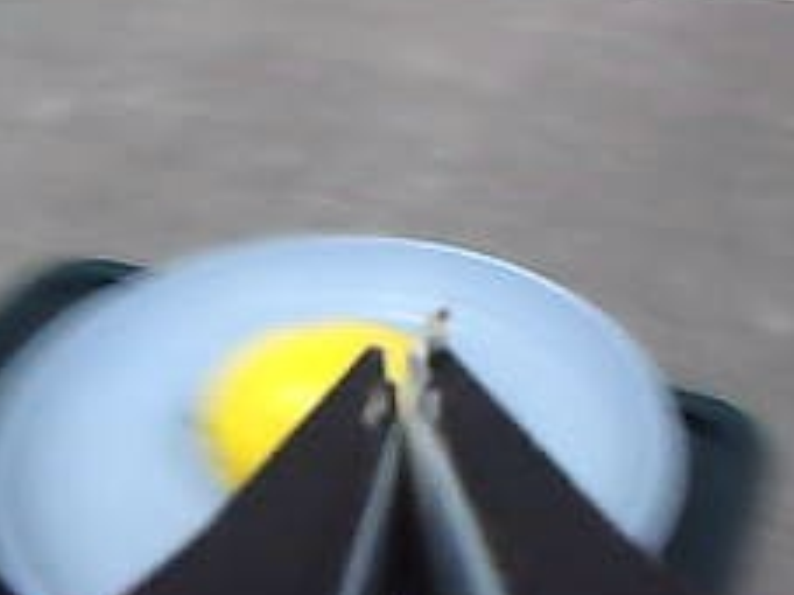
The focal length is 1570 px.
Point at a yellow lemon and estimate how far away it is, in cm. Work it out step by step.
Position in the image: (274, 383)
Edge pixels: (203, 438), (377, 326)
Apparent size = sqrt((377 - 203)^2 + (438 - 326)^2) = 207 px
Actual size: about 5.8 cm
Depth = focal length * actual size / apparent size = 1570 * 5.8 / 207 = 44.0 cm
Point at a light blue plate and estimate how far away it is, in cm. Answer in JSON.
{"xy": [85, 481], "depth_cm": 46.9}
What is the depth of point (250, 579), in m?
0.09
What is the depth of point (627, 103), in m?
0.70
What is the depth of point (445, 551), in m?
0.10
